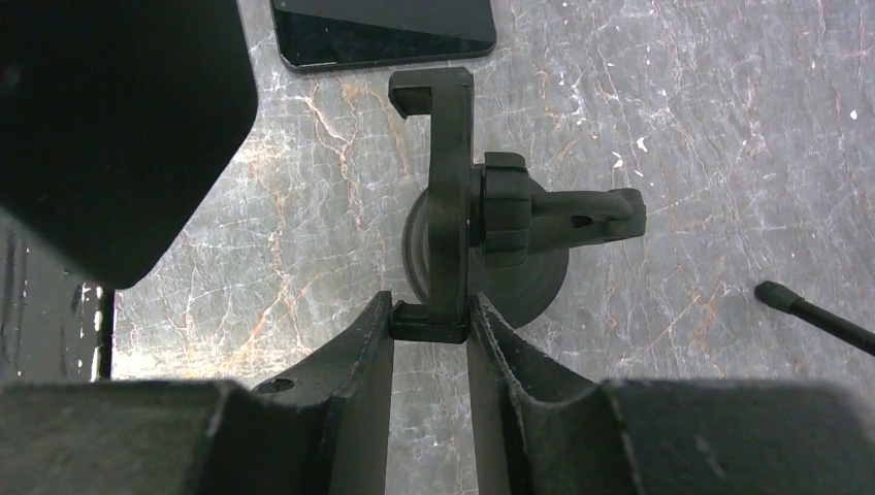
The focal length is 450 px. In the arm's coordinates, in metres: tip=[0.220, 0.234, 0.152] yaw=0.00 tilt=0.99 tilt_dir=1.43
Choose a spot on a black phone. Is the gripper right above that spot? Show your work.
Black phone: at (335, 33)
Spot straight below the gripper: (430, 299)
Error right in the image ≈ -0.036 m
Error up in the image ≈ 0.167 m
Image right, in the arm's axes = (cos(yaw), sin(yaw)) = (cos(0.00), sin(0.00)) = (1.000, 0.000)
Image up, in the arm's axes = (-sin(yaw), cos(yaw)) = (0.000, 1.000)
Move = error right × image right + error up × image up = -0.036 × (1.000, 0.000) + 0.167 × (0.000, 1.000) = (-0.036, 0.167) m
Goal = tip + move = (0.220, 0.234) + (-0.036, 0.167) = (0.184, 0.401) m
Length of the move = √((-0.036)² + 0.167²) = 0.171 m
Lined up (within 0.02 m)? 0.171 ≥ 0.02, so no
